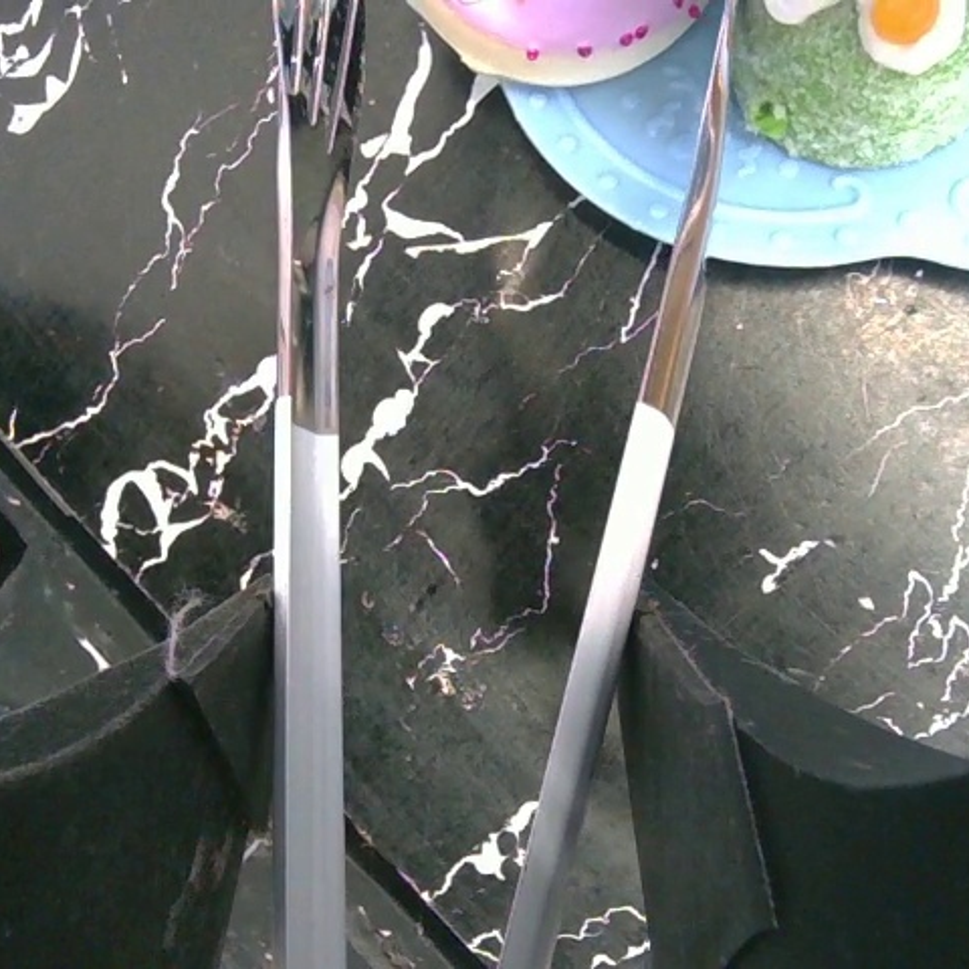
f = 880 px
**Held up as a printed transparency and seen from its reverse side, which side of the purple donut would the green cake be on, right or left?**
left

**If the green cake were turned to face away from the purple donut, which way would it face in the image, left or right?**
right

